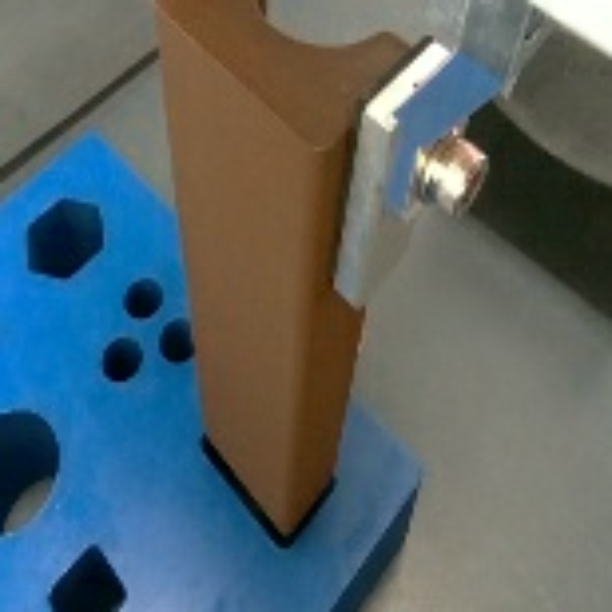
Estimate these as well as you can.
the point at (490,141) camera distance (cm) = 35.0
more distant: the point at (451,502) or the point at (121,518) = point at (451,502)
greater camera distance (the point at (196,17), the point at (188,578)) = point at (188,578)
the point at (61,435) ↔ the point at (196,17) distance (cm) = 17.6
